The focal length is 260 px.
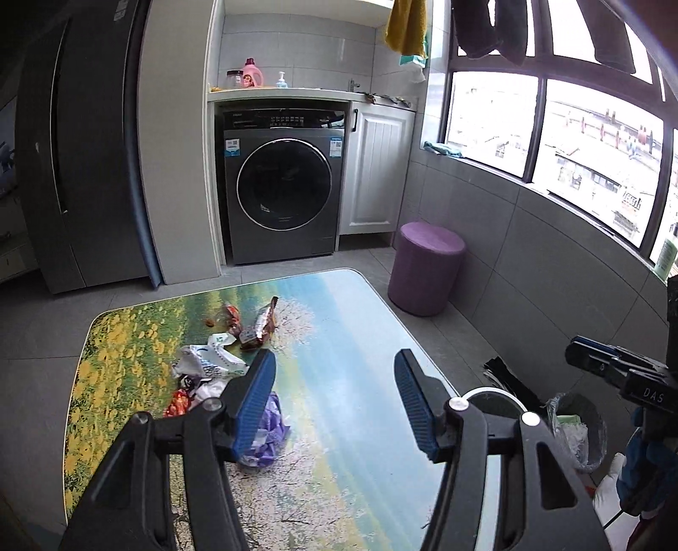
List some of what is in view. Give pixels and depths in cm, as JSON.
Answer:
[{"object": "wrappers", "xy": [212, 365], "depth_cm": 28.4}, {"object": "table", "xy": [348, 305], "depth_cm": 46.0}]

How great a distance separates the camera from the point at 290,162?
1.142 meters

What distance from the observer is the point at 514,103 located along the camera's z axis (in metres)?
0.752

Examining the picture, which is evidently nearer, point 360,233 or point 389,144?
point 389,144

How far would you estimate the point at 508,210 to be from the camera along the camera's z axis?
837mm

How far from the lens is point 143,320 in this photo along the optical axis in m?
0.377

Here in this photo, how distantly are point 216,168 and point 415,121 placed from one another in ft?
3.648

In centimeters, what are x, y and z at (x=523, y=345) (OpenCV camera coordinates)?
(77.2, 24.3, 84.1)

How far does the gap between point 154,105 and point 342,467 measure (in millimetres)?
1316

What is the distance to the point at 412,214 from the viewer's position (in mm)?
1458

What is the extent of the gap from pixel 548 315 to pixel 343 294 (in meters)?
0.817

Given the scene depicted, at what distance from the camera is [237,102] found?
93.0 cm

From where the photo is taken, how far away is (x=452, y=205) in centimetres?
114.1

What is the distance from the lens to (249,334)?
34.7 centimetres

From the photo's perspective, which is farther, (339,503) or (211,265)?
(211,265)

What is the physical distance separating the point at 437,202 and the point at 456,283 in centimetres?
43.0

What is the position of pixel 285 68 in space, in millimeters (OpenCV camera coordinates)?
(-339, -1488, 1291)

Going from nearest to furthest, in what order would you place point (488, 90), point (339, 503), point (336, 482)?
point (339, 503) → point (336, 482) → point (488, 90)
